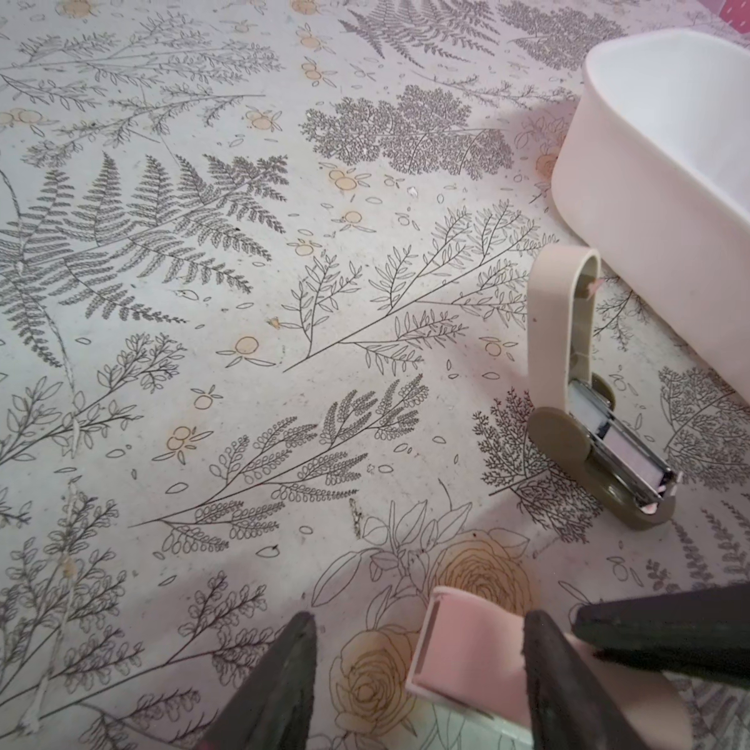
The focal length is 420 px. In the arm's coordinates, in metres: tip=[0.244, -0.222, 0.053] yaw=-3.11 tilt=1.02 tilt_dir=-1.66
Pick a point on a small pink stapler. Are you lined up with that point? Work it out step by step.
Small pink stapler: pixel (468, 660)
Where the gripper would land if lowered straight down: (392, 644)
Error right in the picture ≈ 0.015 m
Error up in the picture ≈ -0.004 m
Picture right, in the arm's axes = (cos(yaw), sin(yaw)) = (cos(-3.11), sin(-3.11)) = (-1.000, -0.032)
Picture up, in the arm's axes = (-sin(yaw), cos(yaw)) = (0.032, -1.000)
Move = error right × picture right + error up × picture up = 0.015 × (-1.000, -0.032) + (-0.004) × (0.032, -1.000) = (-0.015, 0.004) m
Goal = tip + move = (0.244, -0.222) + (-0.015, 0.004) = (0.229, -0.218) m
Distance to move = √((-0.015)² + 0.004²) = 0.016 m
Lined up (within 0.02 m)? 0.016 < 0.02, so yes
